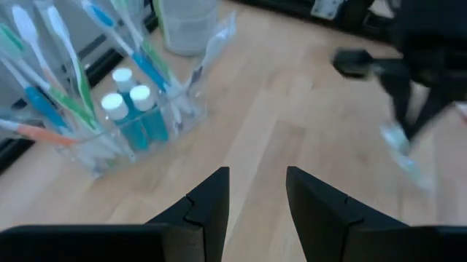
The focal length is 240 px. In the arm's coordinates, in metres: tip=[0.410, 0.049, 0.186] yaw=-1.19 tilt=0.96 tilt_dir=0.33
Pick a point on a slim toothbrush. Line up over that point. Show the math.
Slim toothbrush: pixel (23, 21)
Where the gripper would land: (233, 246)
Error right in the image ≈ -0.193 m
Error up in the image ≈ 0.150 m
Image right, in the arm's axes = (cos(yaw), sin(yaw)) = (cos(-1.19), sin(-1.19)) = (0.372, -0.928)
Image up, in the arm's axes = (-sin(yaw), cos(yaw)) = (0.928, 0.372)
Move = error right × image right + error up × image up = -0.193 × (0.372, -0.928) + 0.150 × (0.928, 0.372) = (0.067, 0.235) m
Target = tip + move = (0.410, 0.049) + (0.067, 0.235) = (0.477, 0.284) m
Length of the move = √(0.067² + 0.235²) = 0.244 m
Lined up before moving (within 0.02 m)? 0.244 ≥ 0.02, so no
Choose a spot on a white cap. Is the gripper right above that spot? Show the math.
White cap: pixel (112, 102)
Where the gripper would land: (233, 246)
Error right in the image ≈ -0.135 m
Error up in the image ≈ 0.125 m
Image right, in the arm's axes = (cos(yaw), sin(yaw)) = (cos(-1.19), sin(-1.19)) = (0.372, -0.928)
Image up, in the arm's axes = (-sin(yaw), cos(yaw)) = (0.928, 0.372)
Move = error right × image right + error up × image up = -0.135 × (0.372, -0.928) + 0.125 × (0.928, 0.372) = (0.066, 0.172) m
Target = tip + move = (0.410, 0.049) + (0.066, 0.172) = (0.476, 0.221) m
Length of the move = √(0.066² + 0.172²) = 0.184 m
Lined up (within 0.02 m)? 0.184 ≥ 0.02, so no
